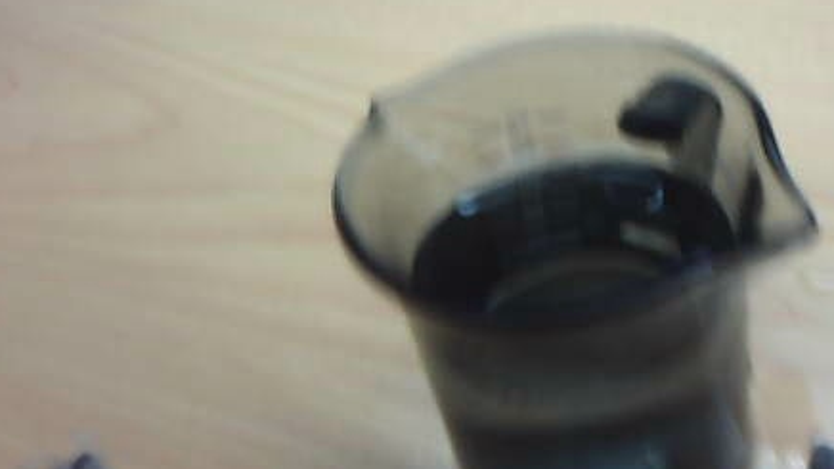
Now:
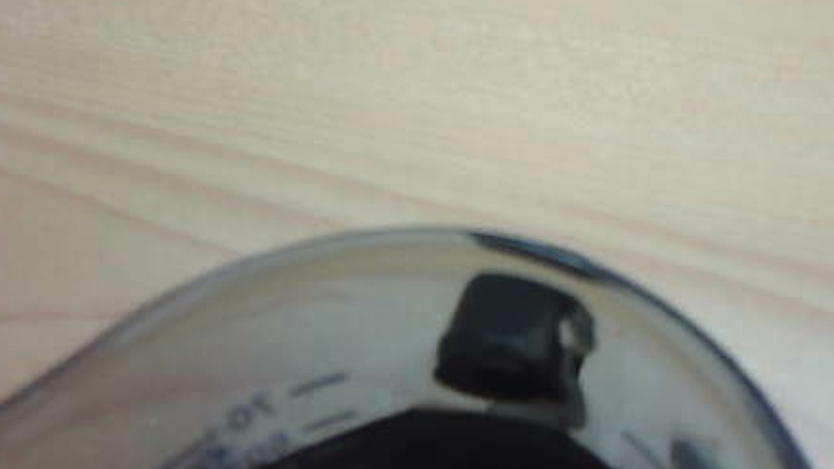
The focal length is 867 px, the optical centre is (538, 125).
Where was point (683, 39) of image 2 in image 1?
[747, 26]
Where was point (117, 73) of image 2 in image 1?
[334, 50]
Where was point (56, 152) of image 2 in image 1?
[289, 97]
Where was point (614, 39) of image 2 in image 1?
[690, 26]
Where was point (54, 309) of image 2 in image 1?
[275, 184]
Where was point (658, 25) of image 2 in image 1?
[730, 17]
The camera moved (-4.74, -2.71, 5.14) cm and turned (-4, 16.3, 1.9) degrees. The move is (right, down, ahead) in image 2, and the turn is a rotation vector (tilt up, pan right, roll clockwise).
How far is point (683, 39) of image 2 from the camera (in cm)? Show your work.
Match in image 1: (747, 26)
Lens distortion: small
Without the rotation = (747, 26) rotated by (4, -16.3, -1.9) degrees = (493, -36)
Parallax in x = 493 - 683 = -190 px
Pixels from centre = 493 - 538 = -45 px
Depth = (focal length × move right - pixels from centre × move ahead) / parallax = (867 × (-4.74) - (-45) × 5.14) / (-190) = (-4109.58 - (-231.3)) / (-190) = -3878.28 / (-190) = 20.4 cm
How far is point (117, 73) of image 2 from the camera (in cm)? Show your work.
Match in image 1: (334, 50)
Lens distortion: small
Without the rotation = (334, 50) rotated by (4, -16.3, -1.9) degrees = (39, -12)
Parallax in y = -12 - 73 = -85 px
Pixels from centre = -12 - 125 = -137 px
Depth = (focal length × move down - pixels from centre × move ahead) / parallax = (867 × (-2.71) - (-137) × 5.14) / (-85) = (-2349.57 - (-704.18)) / (-85) = -1645.39 / (-85) = 19.4 cm
